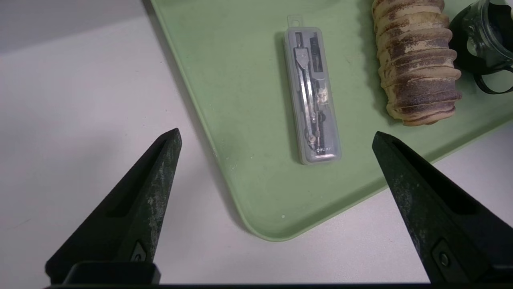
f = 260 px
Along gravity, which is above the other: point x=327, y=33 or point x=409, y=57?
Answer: point x=409, y=57
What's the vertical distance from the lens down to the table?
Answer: 22.0 centimeters
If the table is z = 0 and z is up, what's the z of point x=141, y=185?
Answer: 12.7 centimeters
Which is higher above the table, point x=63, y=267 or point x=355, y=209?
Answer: point x=63, y=267
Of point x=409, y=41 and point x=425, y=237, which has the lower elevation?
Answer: point x=409, y=41
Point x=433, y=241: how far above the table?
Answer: 14.9 centimeters
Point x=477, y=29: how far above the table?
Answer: 4.2 centimeters
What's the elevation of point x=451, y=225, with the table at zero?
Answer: 15.8 centimeters
